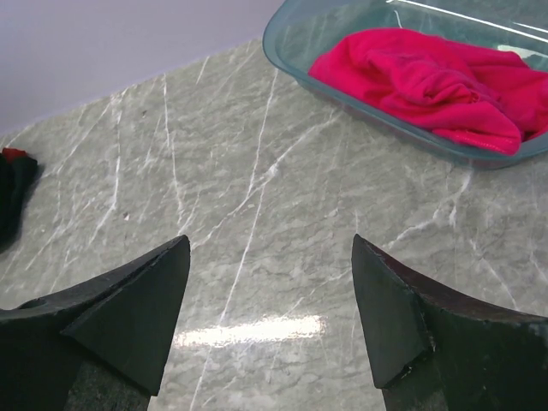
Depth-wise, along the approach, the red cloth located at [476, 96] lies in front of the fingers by 168 millimetres.
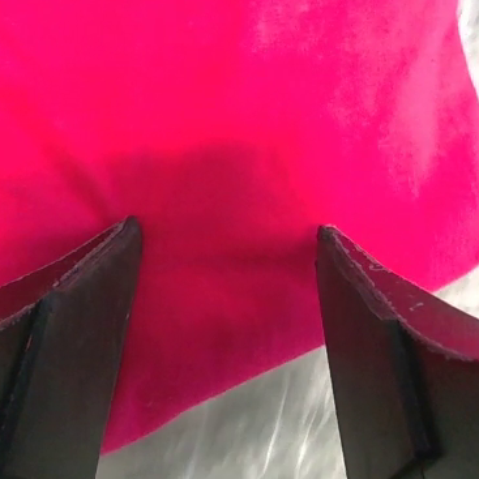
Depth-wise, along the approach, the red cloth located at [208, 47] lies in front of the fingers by 51 millimetres.
